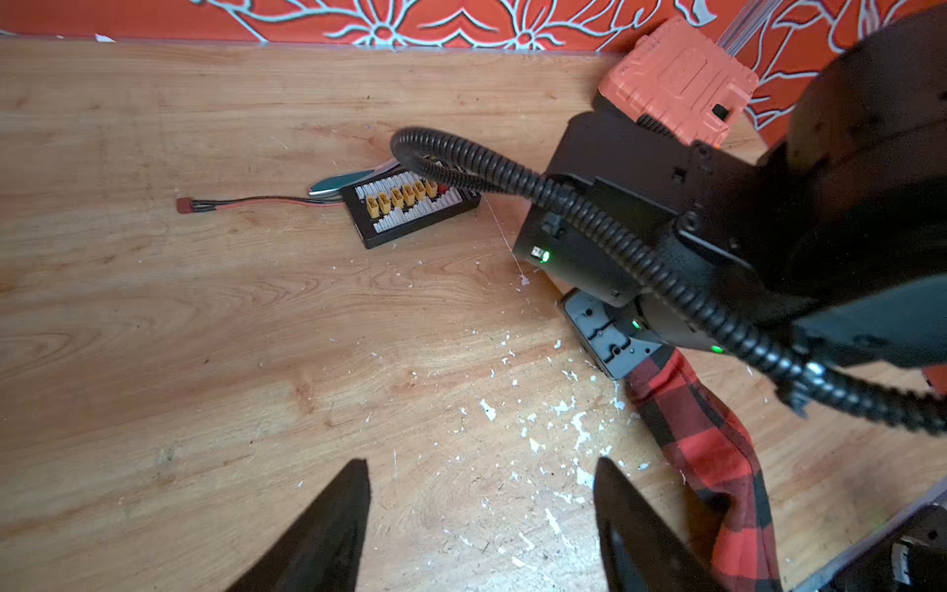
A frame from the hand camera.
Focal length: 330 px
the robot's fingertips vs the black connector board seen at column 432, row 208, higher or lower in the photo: lower
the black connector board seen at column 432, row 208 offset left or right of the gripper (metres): 0.052 left
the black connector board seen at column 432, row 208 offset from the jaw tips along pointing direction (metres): 0.304
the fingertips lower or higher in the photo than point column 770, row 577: higher
